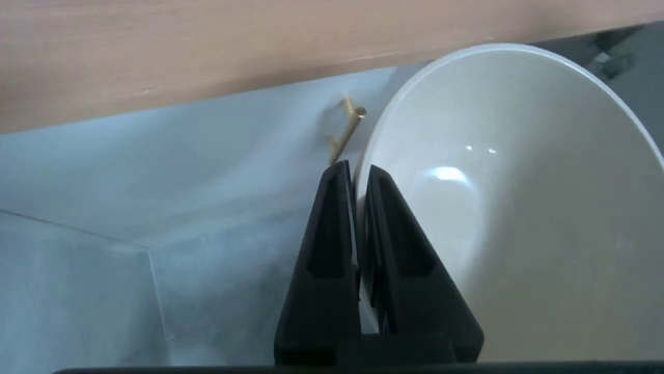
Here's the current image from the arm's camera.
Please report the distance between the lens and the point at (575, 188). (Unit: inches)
6.6 inches

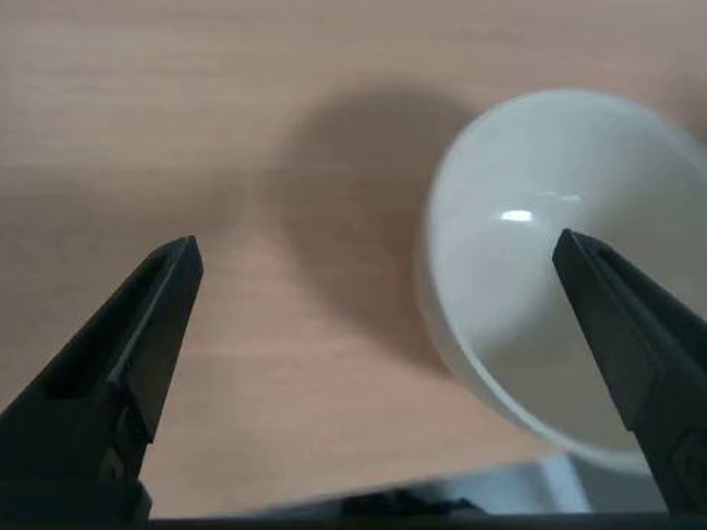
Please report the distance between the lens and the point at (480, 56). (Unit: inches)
9.1 inches

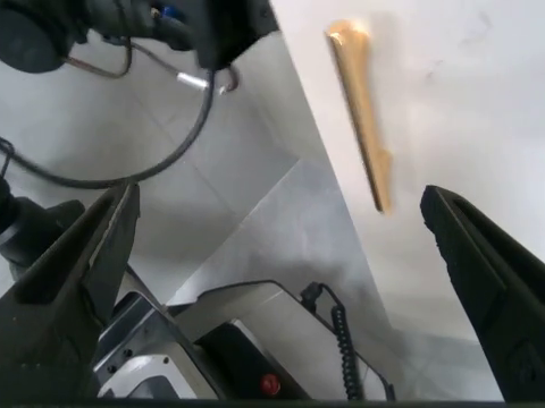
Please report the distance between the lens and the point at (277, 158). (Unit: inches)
40.5 inches

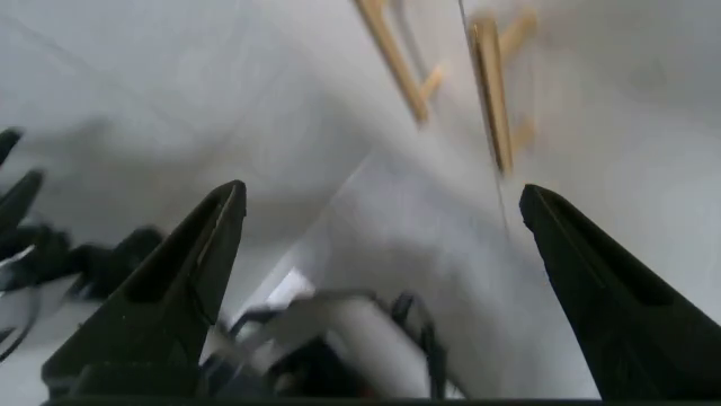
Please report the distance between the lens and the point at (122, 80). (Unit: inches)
21.0 inches

